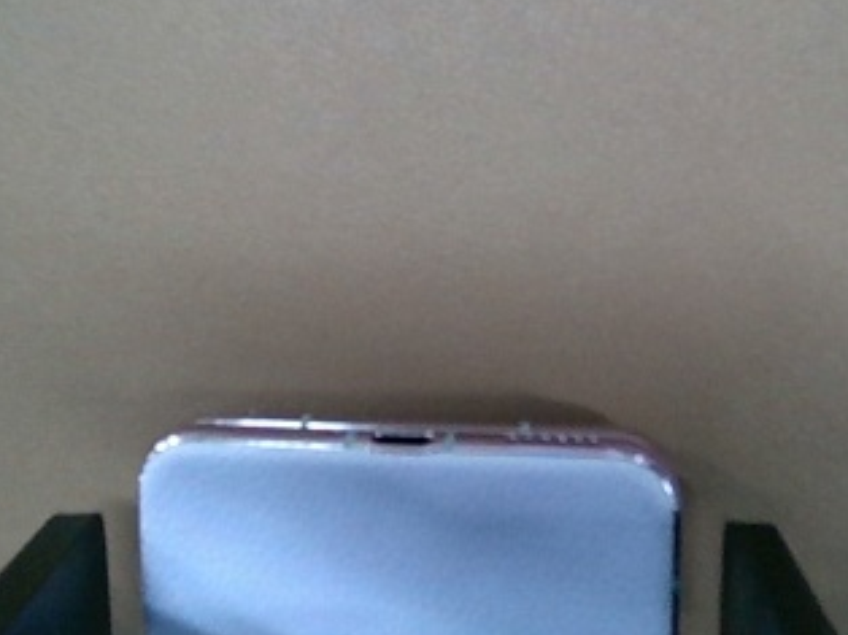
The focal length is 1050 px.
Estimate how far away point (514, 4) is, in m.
0.152
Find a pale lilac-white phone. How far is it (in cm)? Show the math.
Pixel: (406, 614)
Edge pixels: (147, 613), (673, 613)
Size in the image = 673 − 147 = 526 px
Actual size ≈ 6.9 cm
Distance from the camera = focal length × actual size ÷ size in the image = 1050 × 6.9 ÷ 526 = 13.8 cm
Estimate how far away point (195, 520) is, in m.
0.135
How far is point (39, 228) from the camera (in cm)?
15.7
